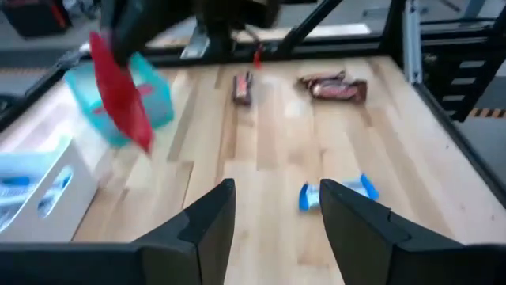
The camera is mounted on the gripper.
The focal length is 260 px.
Which direction, right or left, should a viewer glance to move from the dark brown-red candy bar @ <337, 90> over to the red candy packet @ <120, 94> in this picture?
[1] left
[2] right
1

To make 'the dark brown-red candy bar is ___ the camera than the red candy packet @ <120, 94>' false, which would you put in the blank, closer to or farther from?
[1] farther from
[2] closer to
2

Asked which side of the dark brown-red candy bar the red candy packet @ <120, 94> is on, which answer would be the truth, left or right?
[1] right
[2] left
2

